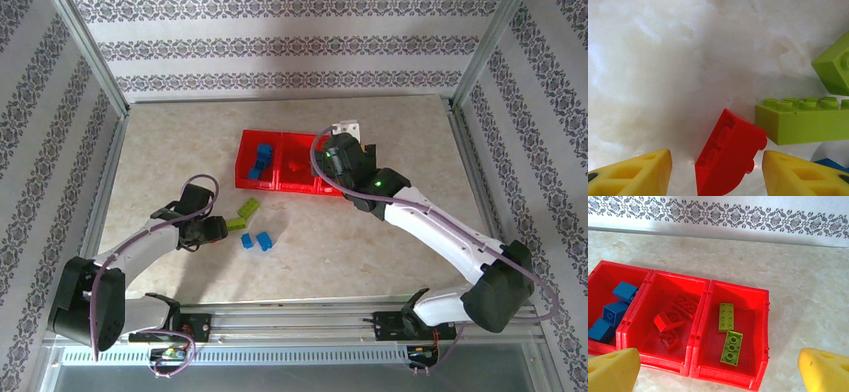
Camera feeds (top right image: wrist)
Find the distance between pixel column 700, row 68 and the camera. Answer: 0.108 m
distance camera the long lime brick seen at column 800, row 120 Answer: 0.090 m
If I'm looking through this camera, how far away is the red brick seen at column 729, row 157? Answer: 0.089 m
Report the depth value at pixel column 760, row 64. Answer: 0.115 m
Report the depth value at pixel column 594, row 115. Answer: 0.101 m
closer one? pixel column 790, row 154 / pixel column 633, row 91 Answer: pixel column 633, row 91
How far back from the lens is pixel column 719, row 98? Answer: 0.113 m
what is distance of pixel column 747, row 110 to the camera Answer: 0.118 m
